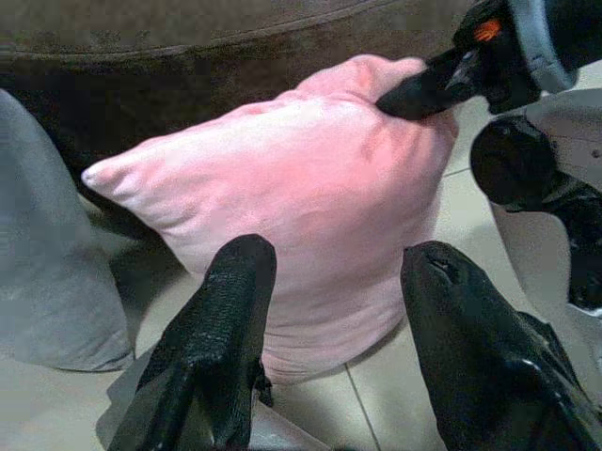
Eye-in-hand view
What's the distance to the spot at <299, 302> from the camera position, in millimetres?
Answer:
Approximately 367 millimetres
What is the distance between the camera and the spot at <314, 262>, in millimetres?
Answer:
Approximately 326 millimetres
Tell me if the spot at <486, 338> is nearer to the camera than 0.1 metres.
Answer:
Yes
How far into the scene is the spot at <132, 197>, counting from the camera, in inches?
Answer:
Approximately 10.2 inches
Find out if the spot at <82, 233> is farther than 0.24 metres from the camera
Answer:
Yes
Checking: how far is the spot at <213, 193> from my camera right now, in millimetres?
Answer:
Approximately 269 millimetres
